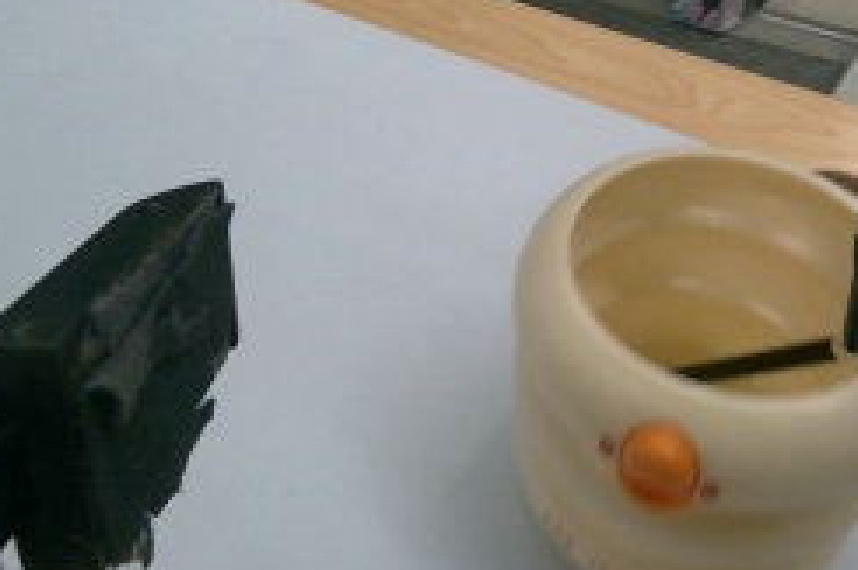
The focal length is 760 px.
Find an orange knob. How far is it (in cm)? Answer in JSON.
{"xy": [660, 463], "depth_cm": 15.5}
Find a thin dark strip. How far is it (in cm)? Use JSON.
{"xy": [754, 358], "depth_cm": 24.0}
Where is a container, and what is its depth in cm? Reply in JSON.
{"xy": [705, 466], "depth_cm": 15.4}
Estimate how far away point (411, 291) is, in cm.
30.6
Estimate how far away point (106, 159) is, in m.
0.378
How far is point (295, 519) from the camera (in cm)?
24.0
